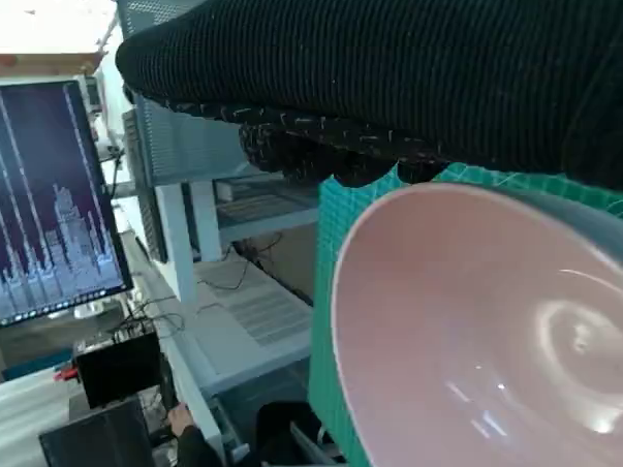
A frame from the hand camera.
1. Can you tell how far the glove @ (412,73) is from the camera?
About 6 centimeters
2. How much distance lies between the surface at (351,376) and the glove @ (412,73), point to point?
About 12 centimeters
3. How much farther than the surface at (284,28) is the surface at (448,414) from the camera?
About 8 centimeters
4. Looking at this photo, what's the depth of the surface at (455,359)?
About 15 centimeters
